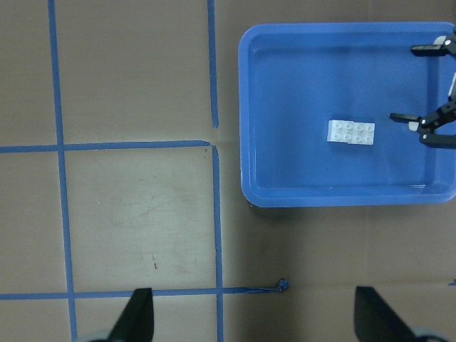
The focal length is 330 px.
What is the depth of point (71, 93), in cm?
50.6
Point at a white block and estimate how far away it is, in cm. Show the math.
Position in the image: (349, 132)
Edge pixels: (328, 130), (374, 134)
Size in the image = √((374 − 328)² + (134 − 130)²) = 46 px
Real size ≈ 6.8 cm
Depth = focal length × real size / size in the image = 330 × 6.8 / 46 = 48.8 cm
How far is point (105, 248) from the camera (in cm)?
52.6
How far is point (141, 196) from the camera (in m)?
0.520
